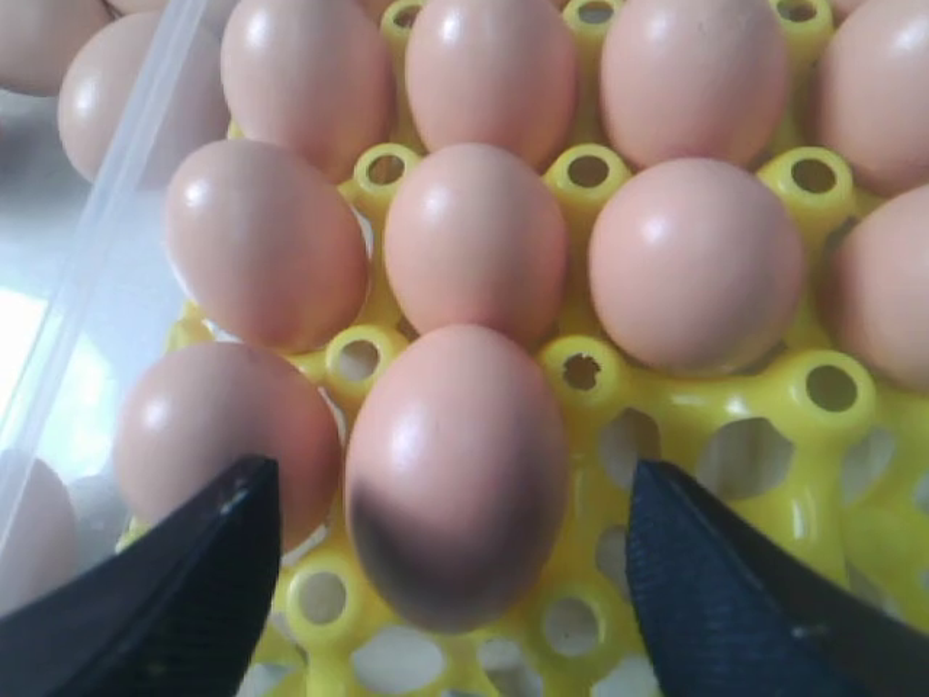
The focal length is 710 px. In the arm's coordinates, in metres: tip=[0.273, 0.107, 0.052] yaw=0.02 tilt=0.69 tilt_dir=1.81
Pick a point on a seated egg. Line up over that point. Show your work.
Seated egg: at (457, 472)
Spot straight below the gripper: (459, 509)
Error right in the picture ~ 0.001 m
Error up in the picture ~ 0.005 m
Picture right, in the arm's axes = (cos(yaw), sin(yaw)) = (cos(0.02), sin(0.02)) = (1.000, 0.020)
Picture up, in the arm's axes = (-sin(yaw), cos(yaw)) = (-0.020, 1.000)
Move = error right * picture right + error up * picture up = 0.001 * (1.000, 0.020) + 0.005 * (-0.020, 1.000) = (0.001, 0.005) m
New position = tip + move = (0.273, 0.107) + (0.001, 0.005) = (0.274, 0.112) m
Length of the move = sqrt(0.001**2 + 0.005**2) = 0.005 m
Already lined up (within 0.02 m)? 0.005 < 0.02, so yes
